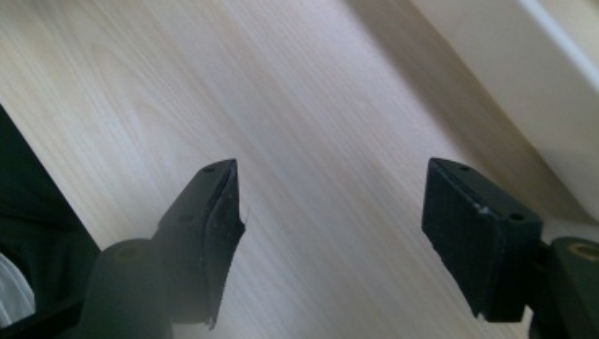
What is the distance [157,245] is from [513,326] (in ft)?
0.53

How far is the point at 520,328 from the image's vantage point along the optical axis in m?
0.16

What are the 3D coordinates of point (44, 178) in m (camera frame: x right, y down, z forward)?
(-0.221, 0.008, 0.305)

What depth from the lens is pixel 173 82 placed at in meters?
0.18

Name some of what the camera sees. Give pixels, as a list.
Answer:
- box wall (557,90)

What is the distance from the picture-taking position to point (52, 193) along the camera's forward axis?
306 mm

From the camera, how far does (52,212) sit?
1.002 ft

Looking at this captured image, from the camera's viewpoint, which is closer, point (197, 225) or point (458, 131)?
point (197, 225)

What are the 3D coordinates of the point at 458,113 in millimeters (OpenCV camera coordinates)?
(71, -25, 156)

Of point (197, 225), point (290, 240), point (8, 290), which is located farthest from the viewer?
point (8, 290)

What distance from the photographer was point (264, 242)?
0.18m

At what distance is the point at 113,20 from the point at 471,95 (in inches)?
7.34

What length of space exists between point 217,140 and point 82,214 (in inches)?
3.63

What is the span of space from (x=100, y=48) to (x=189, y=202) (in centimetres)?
16.0

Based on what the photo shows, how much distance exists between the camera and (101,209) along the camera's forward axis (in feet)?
0.65

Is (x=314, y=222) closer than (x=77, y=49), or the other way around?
(x=314, y=222)

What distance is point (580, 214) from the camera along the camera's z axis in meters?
0.15

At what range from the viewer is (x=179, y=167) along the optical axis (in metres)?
0.19
